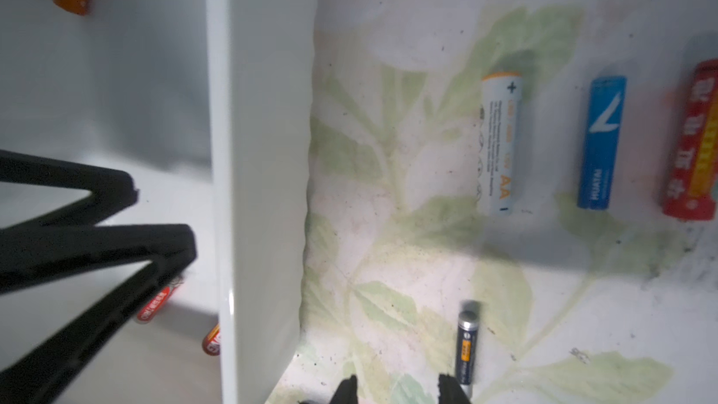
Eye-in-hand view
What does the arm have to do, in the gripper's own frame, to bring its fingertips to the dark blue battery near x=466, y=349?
1.4 in right / 0.9 in down / 1.4 in forward

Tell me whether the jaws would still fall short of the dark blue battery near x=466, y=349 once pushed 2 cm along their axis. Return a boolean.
true

